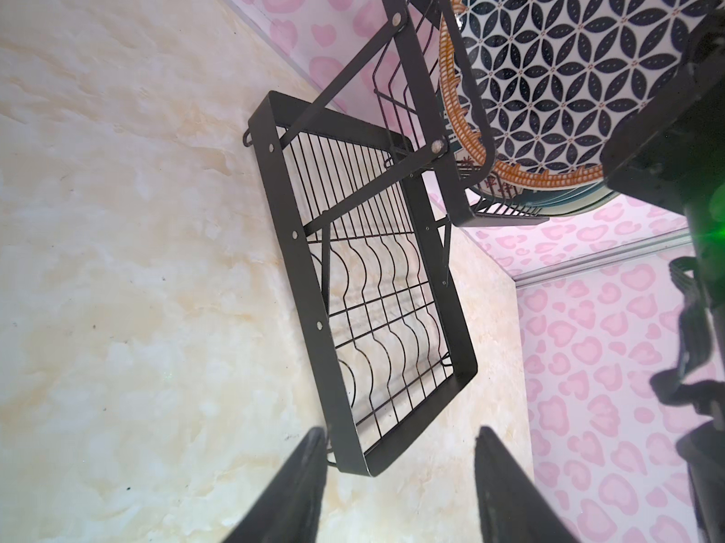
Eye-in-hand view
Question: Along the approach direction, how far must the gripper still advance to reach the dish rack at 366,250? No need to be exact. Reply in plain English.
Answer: Depth-wise, along the approach, the dish rack at 366,250 lies in front of the fingers by 38 centimetres.

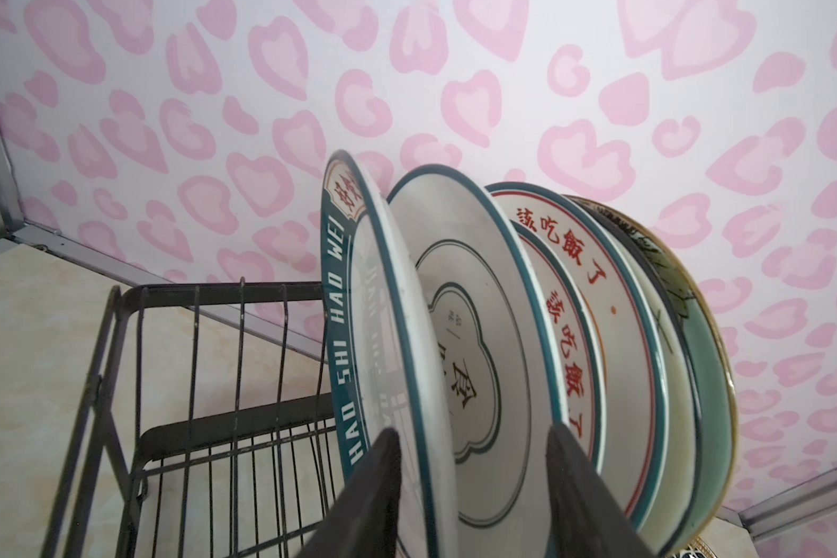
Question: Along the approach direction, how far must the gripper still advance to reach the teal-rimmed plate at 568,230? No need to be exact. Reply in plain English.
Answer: Depth-wise, along the approach, the teal-rimmed plate at 568,230 lies in front of the fingers by 10 centimetres.

